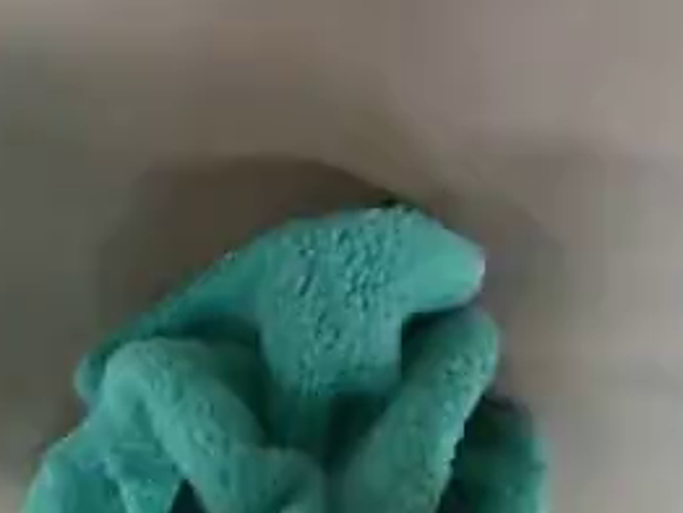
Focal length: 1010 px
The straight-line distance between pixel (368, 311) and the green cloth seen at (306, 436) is 19 mm.
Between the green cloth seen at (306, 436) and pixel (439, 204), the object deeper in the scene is pixel (439, 204).
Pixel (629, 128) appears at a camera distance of 156 mm.
